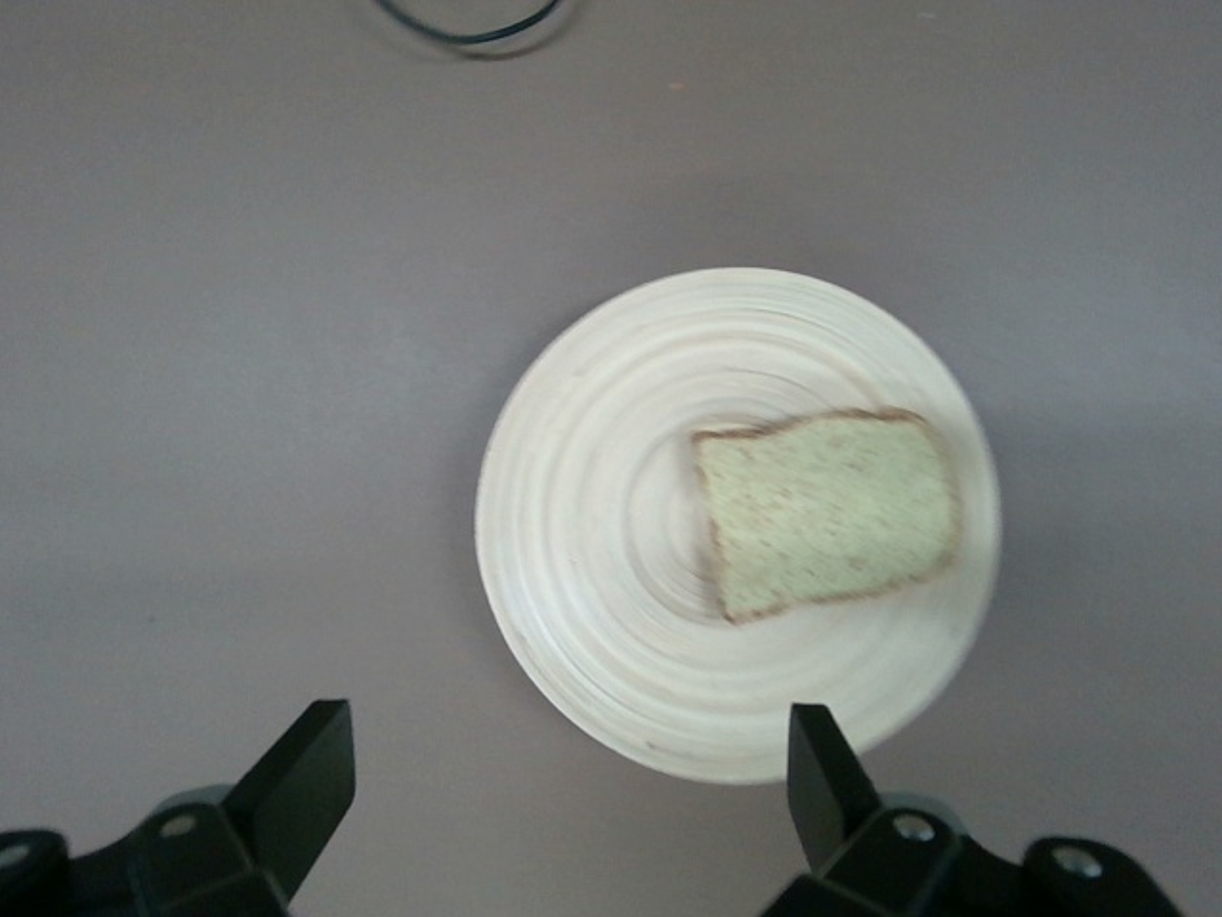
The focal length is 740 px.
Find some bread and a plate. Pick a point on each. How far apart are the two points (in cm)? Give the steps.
Bread: pixel (833, 507), depth: about 43.0 cm
Plate: pixel (592, 526), depth: about 46.0 cm
Difference across the image: about 14.1 cm
Depth difference = 46.0 - 43.0 = 3.0 cm
Straight-line distance = sqrt(difference across the image^2 + depth difference^2) = sqrt(14.1^2 + 3.0^2) = 14.4 cm
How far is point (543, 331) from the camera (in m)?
0.470
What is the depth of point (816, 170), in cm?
45.4
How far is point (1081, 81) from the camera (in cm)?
44.3
